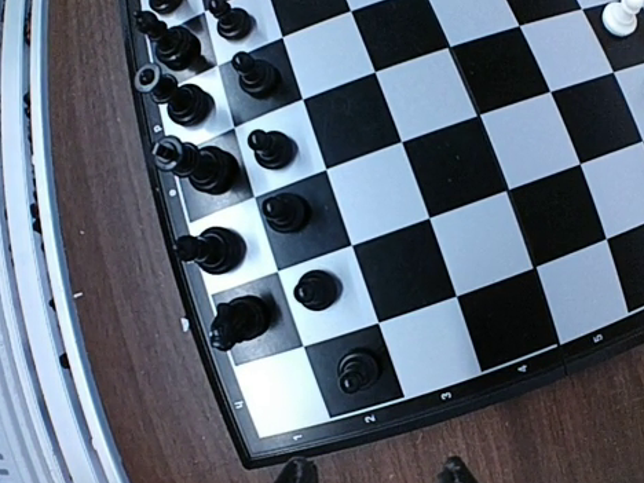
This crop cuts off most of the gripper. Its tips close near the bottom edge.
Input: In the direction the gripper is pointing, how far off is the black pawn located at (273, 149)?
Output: 106 millimeters
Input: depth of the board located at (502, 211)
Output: 174 millimeters
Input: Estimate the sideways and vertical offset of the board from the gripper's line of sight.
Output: 50 millimeters right / 23 millimeters up
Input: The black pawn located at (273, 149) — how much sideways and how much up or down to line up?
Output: 38 millimeters left / 45 millimeters up
